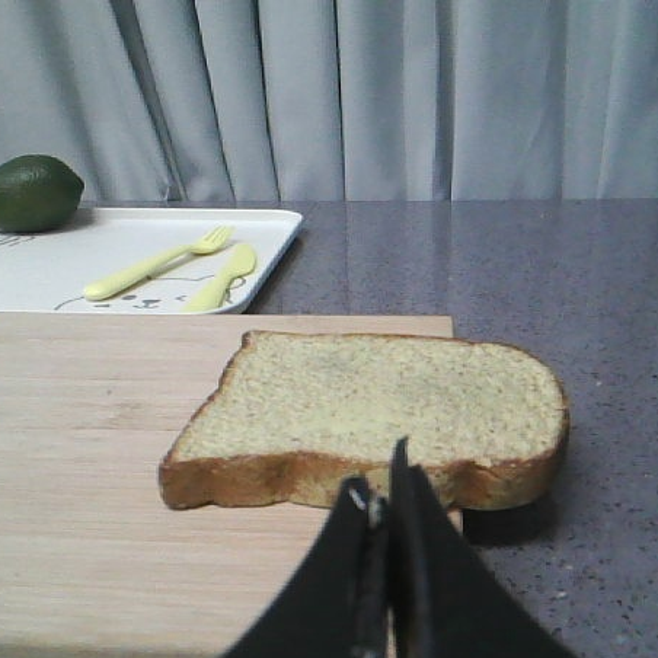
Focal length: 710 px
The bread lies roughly 15.3 cm from the fingertips.
